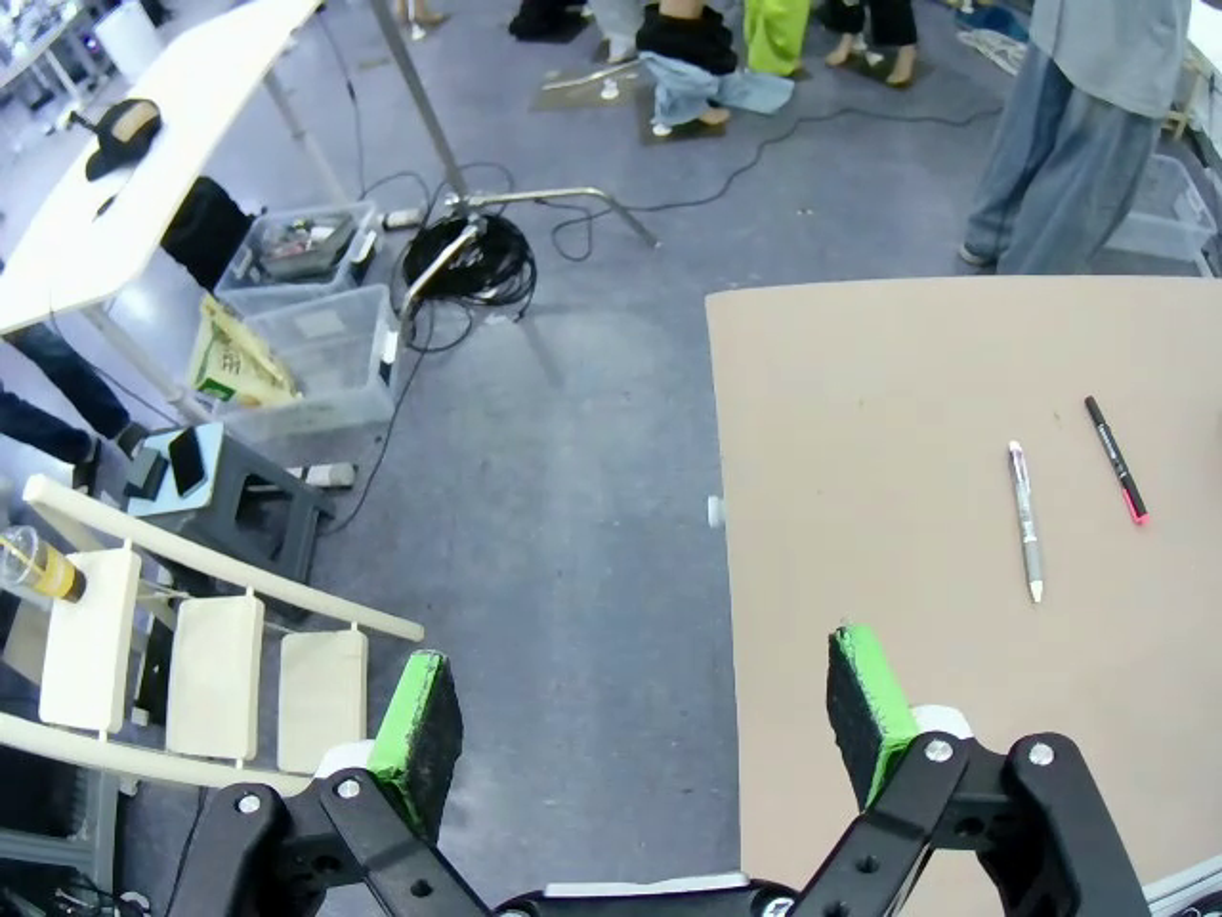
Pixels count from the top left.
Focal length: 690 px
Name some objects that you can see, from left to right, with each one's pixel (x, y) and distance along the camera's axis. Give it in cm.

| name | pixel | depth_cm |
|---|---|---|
| white table | [86, 241] | 105.7 |
| black cap | [125, 132] | 111.2 |
| black smartphone | [184, 451] | 129.9 |
| white step ladder | [212, 711] | 106.6 |
| yellow plastic bag | [228, 363] | 166.9 |
| gray step stool | [235, 472] | 136.3 |
| clear plastic bin | [249, 293] | 195.4 |
| clear plastic bin | [333, 348] | 194.8 |
| metal stand | [463, 199] | 184.5 |
| coiled black cable | [497, 270] | 196.8 |
| silver pen | [1018, 469] | 52.0 |
| black marker | [1137, 507] | 47.9 |
| clear plastic bin | [1169, 218] | 160.7 |

